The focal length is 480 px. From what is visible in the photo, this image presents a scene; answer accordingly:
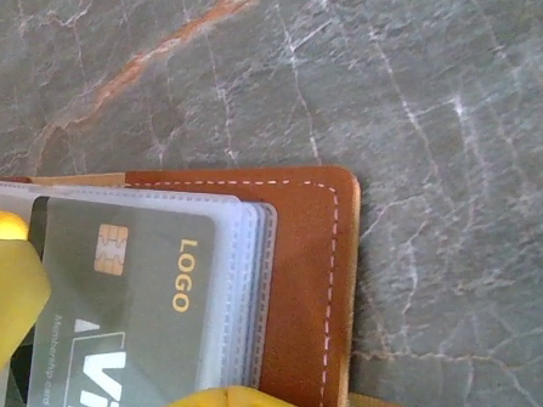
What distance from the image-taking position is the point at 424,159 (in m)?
0.087

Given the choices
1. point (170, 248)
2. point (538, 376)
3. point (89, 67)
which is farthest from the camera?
point (89, 67)

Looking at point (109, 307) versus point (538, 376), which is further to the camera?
point (109, 307)

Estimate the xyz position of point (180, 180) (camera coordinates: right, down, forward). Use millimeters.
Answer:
(-21, -5, 108)

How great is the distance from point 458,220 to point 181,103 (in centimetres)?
6.8

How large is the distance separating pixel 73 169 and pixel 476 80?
0.340 ft

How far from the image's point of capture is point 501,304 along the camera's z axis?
0.078 metres

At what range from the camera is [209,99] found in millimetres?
112

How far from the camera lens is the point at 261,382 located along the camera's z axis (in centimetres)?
9.1

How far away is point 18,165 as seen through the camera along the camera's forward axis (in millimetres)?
146

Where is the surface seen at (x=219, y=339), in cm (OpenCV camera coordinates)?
(-1.0, 2.6, 9.0)

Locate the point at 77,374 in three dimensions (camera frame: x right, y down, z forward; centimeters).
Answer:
(-4.5, 3.9, 10.4)

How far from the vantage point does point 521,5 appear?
8.3 cm

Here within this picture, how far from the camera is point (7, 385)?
0.113 m

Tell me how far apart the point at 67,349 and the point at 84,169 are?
0.050 metres

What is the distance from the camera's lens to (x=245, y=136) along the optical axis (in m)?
0.106

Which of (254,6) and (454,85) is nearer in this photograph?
(454,85)

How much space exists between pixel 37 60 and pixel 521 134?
13.7 centimetres

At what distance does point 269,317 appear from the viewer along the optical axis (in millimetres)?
92

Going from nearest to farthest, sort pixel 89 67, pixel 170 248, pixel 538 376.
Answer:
pixel 538 376, pixel 170 248, pixel 89 67

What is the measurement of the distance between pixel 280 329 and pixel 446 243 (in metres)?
0.034

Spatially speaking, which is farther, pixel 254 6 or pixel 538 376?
pixel 254 6

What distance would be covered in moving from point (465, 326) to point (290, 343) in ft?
0.100
